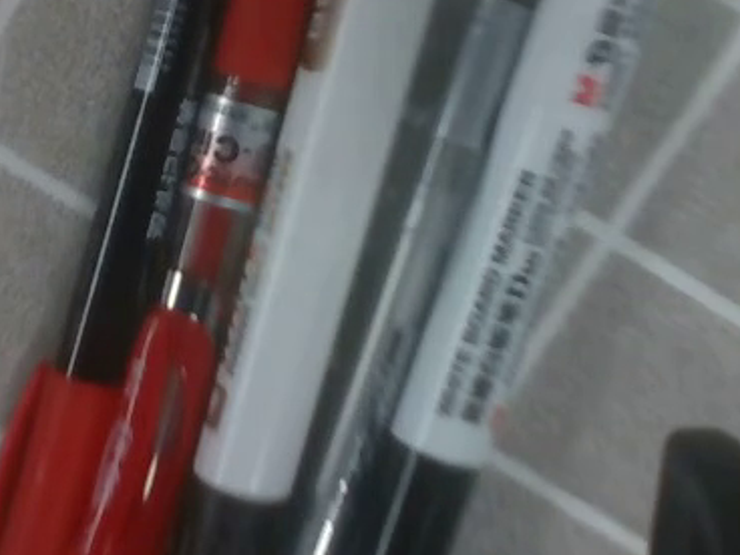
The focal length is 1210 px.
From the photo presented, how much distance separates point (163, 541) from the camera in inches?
7.33

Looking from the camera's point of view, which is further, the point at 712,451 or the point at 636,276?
the point at 636,276

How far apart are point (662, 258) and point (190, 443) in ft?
0.257

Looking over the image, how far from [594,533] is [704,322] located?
38 mm

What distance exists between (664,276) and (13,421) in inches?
4.13

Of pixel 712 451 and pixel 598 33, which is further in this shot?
pixel 598 33

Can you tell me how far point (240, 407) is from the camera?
177 mm

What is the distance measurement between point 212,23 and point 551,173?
0.053 meters

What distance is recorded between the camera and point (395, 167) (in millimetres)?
186

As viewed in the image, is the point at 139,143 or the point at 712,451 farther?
the point at 139,143

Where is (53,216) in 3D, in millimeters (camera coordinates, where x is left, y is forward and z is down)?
(50, 187, -10)

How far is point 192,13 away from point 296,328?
4.8 centimetres

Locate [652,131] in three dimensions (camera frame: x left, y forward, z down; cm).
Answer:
(-4.3, 19.0, -2.2)

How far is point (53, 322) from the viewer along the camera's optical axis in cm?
18.9

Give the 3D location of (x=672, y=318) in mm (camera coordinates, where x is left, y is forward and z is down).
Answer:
(-47, 194, 6)

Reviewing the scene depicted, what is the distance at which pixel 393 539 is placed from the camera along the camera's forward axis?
7.12 inches

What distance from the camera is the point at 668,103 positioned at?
0.190 m

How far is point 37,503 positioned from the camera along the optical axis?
0.182 metres

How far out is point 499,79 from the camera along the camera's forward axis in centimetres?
17.9

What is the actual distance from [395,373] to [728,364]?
2.09 inches

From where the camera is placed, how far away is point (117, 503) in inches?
7.16
